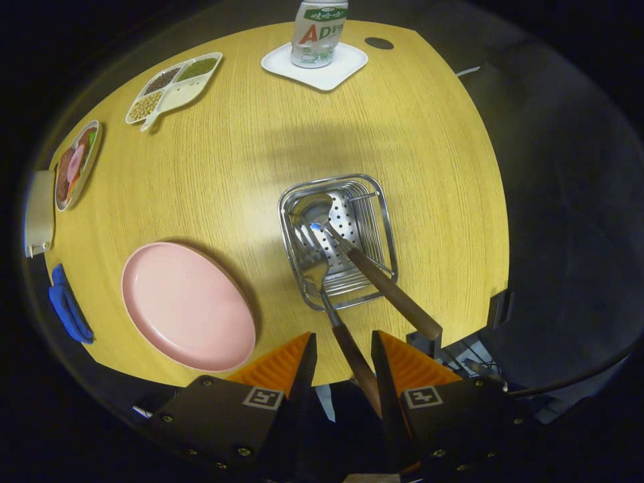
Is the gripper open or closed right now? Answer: The gripper is open.
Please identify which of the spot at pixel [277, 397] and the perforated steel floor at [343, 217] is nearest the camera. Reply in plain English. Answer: Measured from the camera, the closer of the spot at pixel [277, 397] and the perforated steel floor at [343, 217] is the spot at pixel [277, 397].
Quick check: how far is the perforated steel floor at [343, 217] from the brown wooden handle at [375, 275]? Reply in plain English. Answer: The perforated steel floor at [343, 217] and the brown wooden handle at [375, 275] are 12.6 cm apart.
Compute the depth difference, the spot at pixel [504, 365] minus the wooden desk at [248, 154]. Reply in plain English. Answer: The depth gap between the wooden desk at [248, 154] and the farther spot at pixel [504, 365] is 40.2 cm.
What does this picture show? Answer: It shows a robot gripper over a wooden table set with a metal utensil basket, a pink plate and several dishes.
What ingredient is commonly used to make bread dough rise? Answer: Yeast
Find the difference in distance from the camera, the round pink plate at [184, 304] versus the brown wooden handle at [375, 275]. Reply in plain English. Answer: From the viewpoint, the round pink plate at [184, 304] is farther than the brown wooden handle at [375, 275] by approximately 9.7 cm.
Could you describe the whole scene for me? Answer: A light wooden table holds a metal wire basket with long-handled utensils in it, a pink plate, and a container resting on a white dish. A divided dish with different fillings and another dish of colorful food sit toward the left side. The orange and black gripper reaches in from the bottom, and the surroundings are dark.
